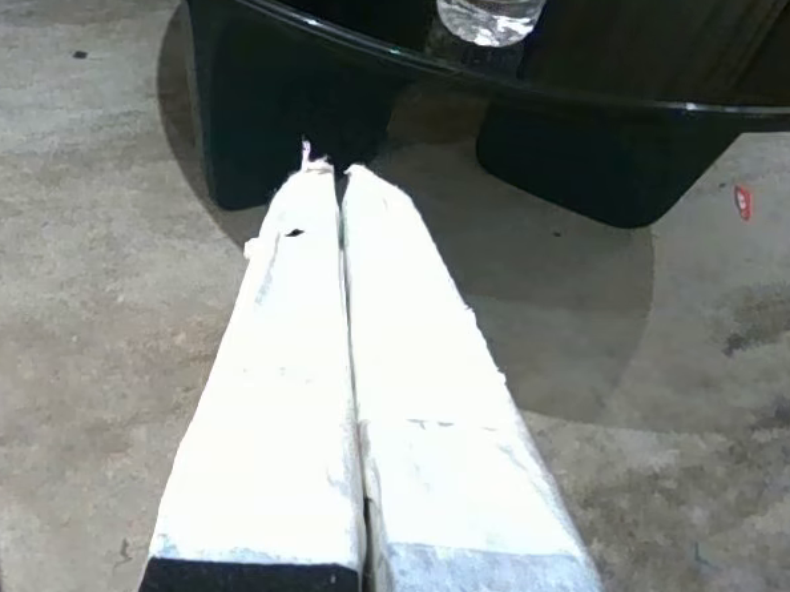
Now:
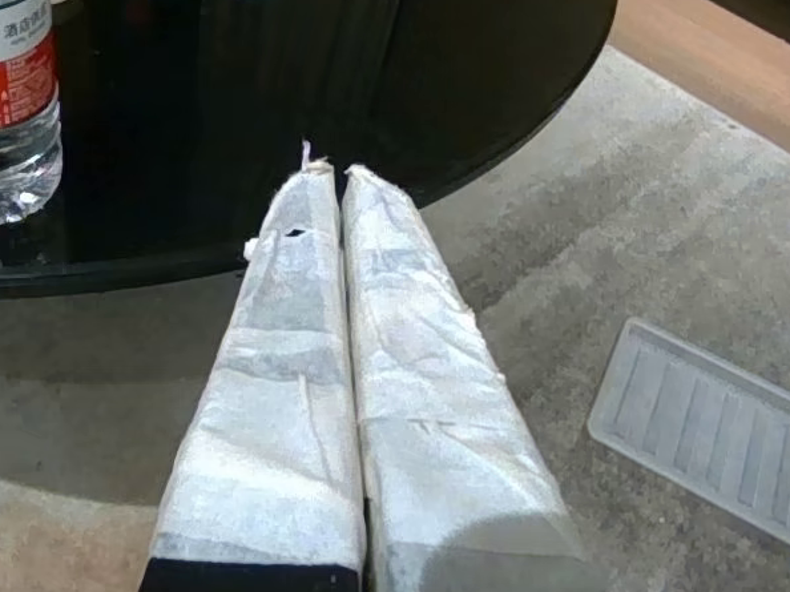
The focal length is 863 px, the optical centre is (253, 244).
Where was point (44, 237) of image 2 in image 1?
[501, 61]
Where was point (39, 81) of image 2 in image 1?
out of view
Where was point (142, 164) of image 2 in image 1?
[587, 38]
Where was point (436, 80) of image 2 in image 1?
out of view
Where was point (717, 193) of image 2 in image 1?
out of view
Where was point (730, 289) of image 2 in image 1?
out of view
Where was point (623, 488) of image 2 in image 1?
out of view
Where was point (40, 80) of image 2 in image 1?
out of view
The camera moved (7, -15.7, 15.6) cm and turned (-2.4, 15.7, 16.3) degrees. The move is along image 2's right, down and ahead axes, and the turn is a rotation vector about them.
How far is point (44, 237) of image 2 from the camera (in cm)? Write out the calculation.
Same point in image 1: (501, 61)
Lens distortion: small
Corrected for the turn = (501, 61) rotated by (2.4, -15.7, -16.3) degrees = (198, 1)
Disparity in y = 1 − 237 = -236 px
Pixels from centre = 1 − 244 = -243 px
Depth = (focal length × move down − pixels from centre × move ahead) ÷ disparity = (863 × (-15.7) − (-243) × 15.6) ÷ (-236) = (-13549.1 − (-3790.8)) ÷ (-236) = -9758.3 ÷ (-236) = 41.3 cm
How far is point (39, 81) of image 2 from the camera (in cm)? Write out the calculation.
Same point in image 1: out of view, so can't triangulate
Depth by eye ≈ 35.7 cm
